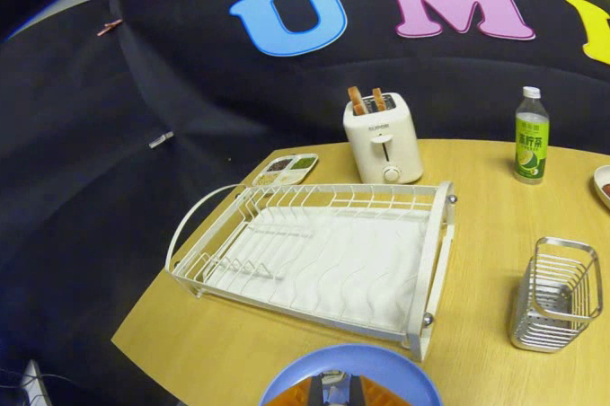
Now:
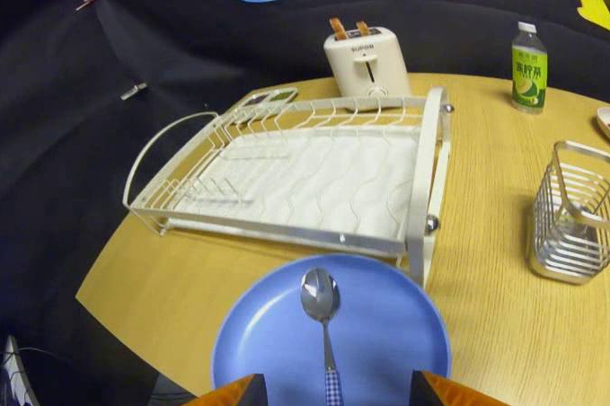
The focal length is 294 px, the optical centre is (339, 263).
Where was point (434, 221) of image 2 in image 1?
[430, 317]
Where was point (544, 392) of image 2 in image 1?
out of view
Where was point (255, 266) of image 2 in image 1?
[285, 335]
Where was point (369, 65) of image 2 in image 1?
[385, 145]
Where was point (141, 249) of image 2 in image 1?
[179, 308]
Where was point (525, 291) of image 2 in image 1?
[504, 360]
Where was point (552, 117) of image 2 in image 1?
[550, 185]
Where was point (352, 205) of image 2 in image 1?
[367, 293]
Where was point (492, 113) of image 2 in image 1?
[495, 187]
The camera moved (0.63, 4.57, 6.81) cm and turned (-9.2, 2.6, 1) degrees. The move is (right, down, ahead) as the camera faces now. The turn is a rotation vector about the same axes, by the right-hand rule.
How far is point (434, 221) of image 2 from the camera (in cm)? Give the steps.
Same point in image 1: (430, 317)
Lens distortion: too large to triangulate
Estimated depth ≈ 19.0 cm
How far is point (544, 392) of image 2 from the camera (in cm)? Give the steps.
Same point in image 1: out of view, so can't triangulate
Estimated depth ≈ 15.9 cm
